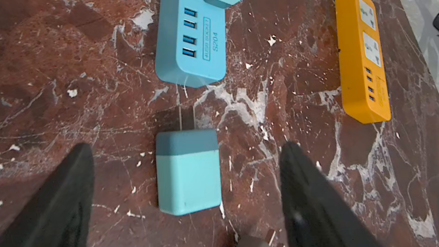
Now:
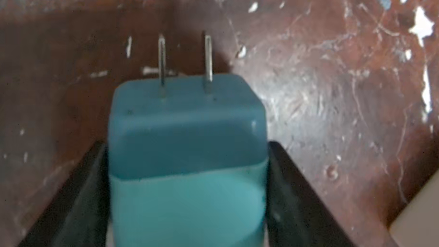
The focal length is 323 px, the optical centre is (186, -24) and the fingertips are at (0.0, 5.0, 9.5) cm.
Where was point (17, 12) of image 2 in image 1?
[23, 174]
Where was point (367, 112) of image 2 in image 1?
[195, 221]
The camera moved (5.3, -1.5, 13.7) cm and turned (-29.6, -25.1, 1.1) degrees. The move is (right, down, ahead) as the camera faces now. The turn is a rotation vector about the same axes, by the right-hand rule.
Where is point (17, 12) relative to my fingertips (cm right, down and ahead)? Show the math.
In image 1: (23, 174)
Lens distortion: small
With the camera's turn undone = (23, 174) rotated by (29.6, 25.1, -1.1) degrees = (191, -22)
Parallax in x = 191 - 17 = 174 px
Pixels from centre = 191 - 186 = 5 px
Depth = (focal length × move right - pixels from centre × move ahead) / parallax = (323 × 5.3 - 5 × 13.7) / 174 = (1711.9 - 68.5) / 174 = 1643.4 / 174 = 9.4 cm
Right of the camera = (x - centre x) × depth / focal length = (17 - 186) × 9.4 / 323 = -4.9 cm
Down from the camera = (y - centre y) × depth / focal length = (12 - (-24)) × 9.4 / 323 = 1.0 cm
Offset = (right, down, depth) - fingertips = (-4.9, 1.0, 9.4) - (0.0, 5.0, 9.5) = (-4.9, -4.0, -0.1) cm
Between the fingers? no
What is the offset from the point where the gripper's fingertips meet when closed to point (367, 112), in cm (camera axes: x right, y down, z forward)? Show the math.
In image 1: (195, 221)
Lens distortion: small, but non-square pixels can throw off triangulation
Depth ≈ 12.0 cm
Right of the camera ≈ 6.7 cm
Down from the camera ≈ 4.7 cm
Offset = (right, down, depth) - fingertips = (6.7, 4.7, 12.0) - (0.0, 5.0, 9.5) = (6.7, -0.3, 2.5) cm
Between the fingers? no
